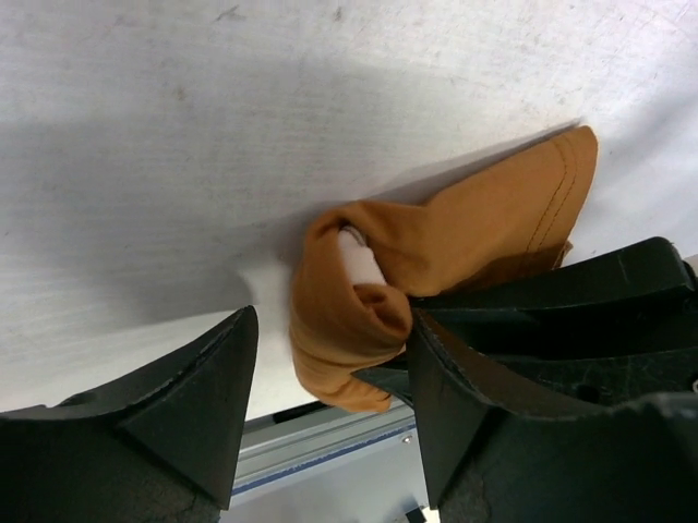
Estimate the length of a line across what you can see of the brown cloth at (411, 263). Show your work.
Actual span: about 13.4 cm
Edge pixels: (295, 361), (570, 130)
Span in pixels = sqrt((570 - 295)^2 + (361 - 130)^2) = 359 px
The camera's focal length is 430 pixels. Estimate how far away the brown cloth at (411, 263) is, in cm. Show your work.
Depth = focal length * actual span / span in pixels = 430 * 13.4 / 359 = 16.1 cm
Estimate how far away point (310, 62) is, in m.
0.102
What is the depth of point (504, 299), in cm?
16.9
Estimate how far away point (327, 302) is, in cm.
13.1
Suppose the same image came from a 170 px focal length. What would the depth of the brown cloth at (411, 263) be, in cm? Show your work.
Depth = focal length * actual span / span in pixels = 170 * 13.4 / 359 = 6.3 cm
